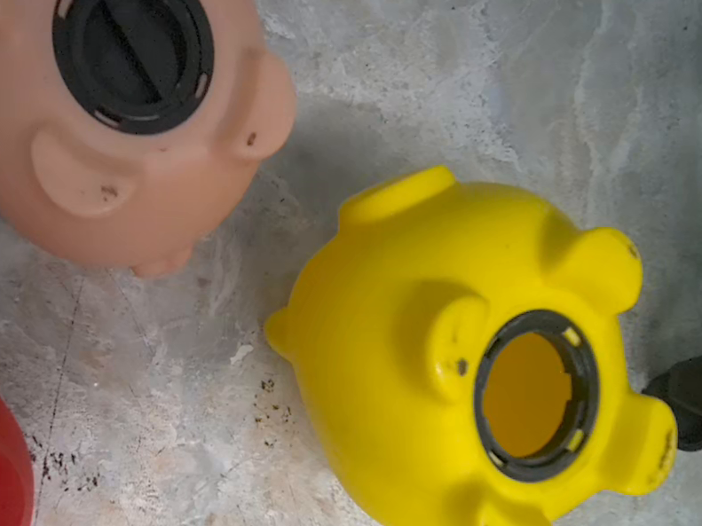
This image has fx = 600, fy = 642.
Prompt: Estimate how far from the lens point x=478, y=156 is. Reply in plain English.
Response: Around 315mm.

Prompt: Point x=544, y=91: more than 200mm from the lens or not? Return a boolean.
Response: true

Prompt: does point x=91, y=388 sit closer to the lens than point x=425, y=422 does
Return a boolean.
Response: false

Prompt: depth from camera for point x=30, y=283
Reply in plain English.
Response: Around 222mm.

Prompt: Which sits in front relative to the camera, point x=129, y=148 or point x=481, y=122? Reply in plain English.
Response: Closer: point x=129, y=148

Prompt: How far are point x=129, y=148 and point x=425, y=422 from each other? Reply in plain English.
Response: Best guess: 108mm.

